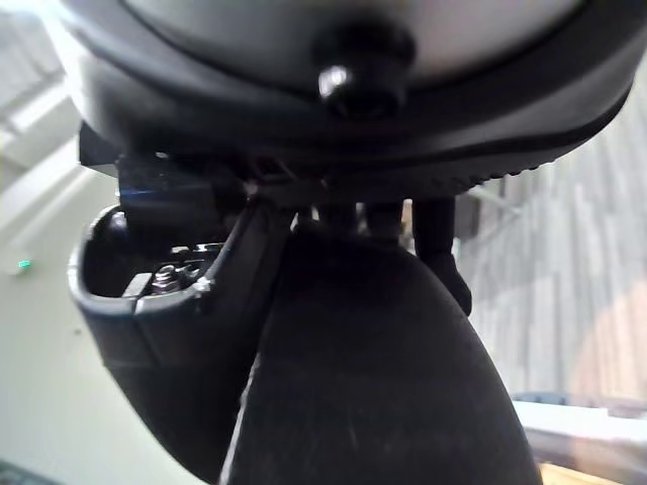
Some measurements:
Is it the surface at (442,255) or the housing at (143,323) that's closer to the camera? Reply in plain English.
The housing at (143,323) is nearer.
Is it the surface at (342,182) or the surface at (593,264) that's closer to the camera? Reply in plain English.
The surface at (342,182) is nearer.
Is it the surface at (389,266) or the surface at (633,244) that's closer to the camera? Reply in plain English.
The surface at (389,266) is nearer.
